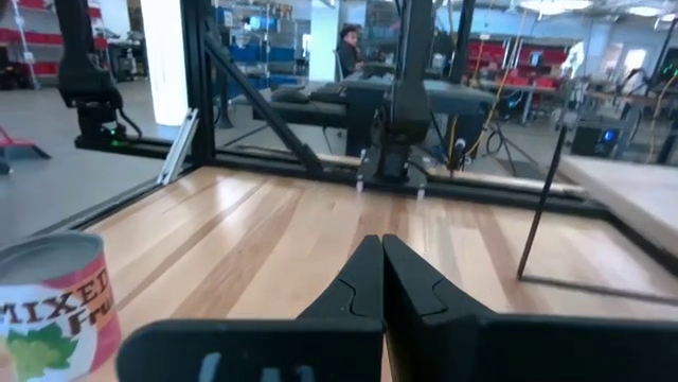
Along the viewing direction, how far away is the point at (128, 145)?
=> Somewhere near 68.8 cm.
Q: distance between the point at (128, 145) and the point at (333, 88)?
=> Somewhere around 62.7 cm.
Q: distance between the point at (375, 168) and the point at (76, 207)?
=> Somewhere around 219.4 cm.
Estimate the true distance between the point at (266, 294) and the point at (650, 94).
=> Best guess: 465.1 cm.
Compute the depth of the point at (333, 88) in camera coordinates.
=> 110.1 cm or so.
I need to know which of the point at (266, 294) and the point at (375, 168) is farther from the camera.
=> Probably the point at (375, 168).
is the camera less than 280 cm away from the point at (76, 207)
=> Yes
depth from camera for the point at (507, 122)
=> Maybe 417.4 cm.
